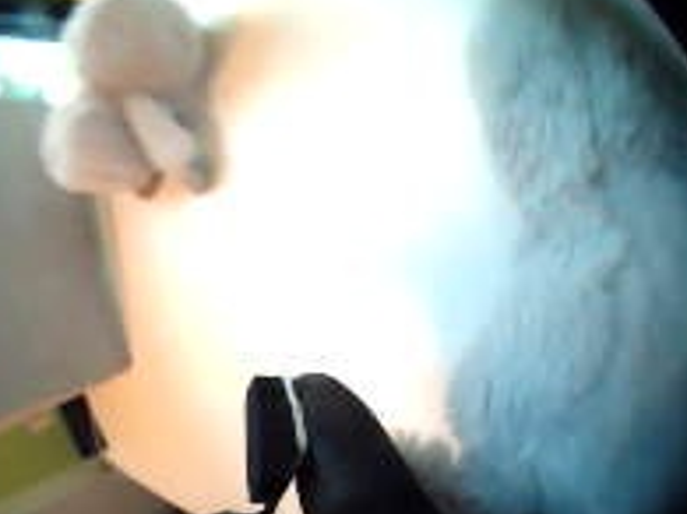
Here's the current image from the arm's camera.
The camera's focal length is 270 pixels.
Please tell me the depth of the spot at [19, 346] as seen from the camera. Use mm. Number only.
87
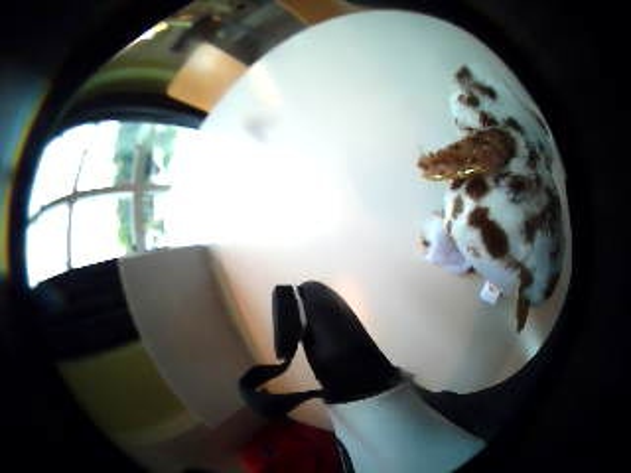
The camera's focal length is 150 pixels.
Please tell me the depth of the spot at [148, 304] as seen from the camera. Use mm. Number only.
160
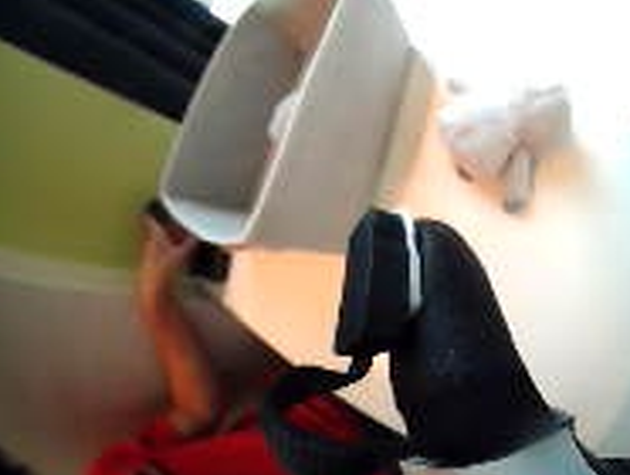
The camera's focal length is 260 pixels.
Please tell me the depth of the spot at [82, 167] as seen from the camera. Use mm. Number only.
355
